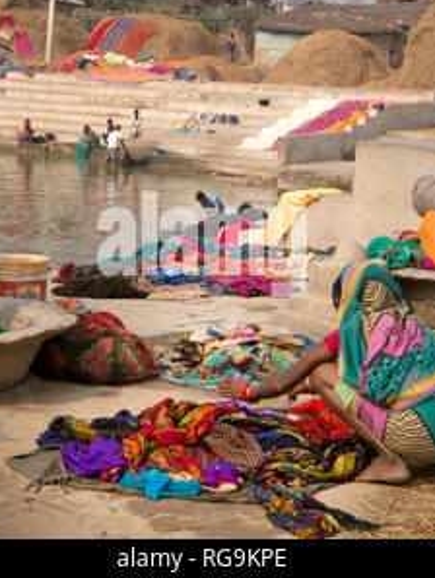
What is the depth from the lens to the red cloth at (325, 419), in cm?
451.6
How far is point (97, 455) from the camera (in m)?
4.105
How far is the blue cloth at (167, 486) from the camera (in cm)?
391.4
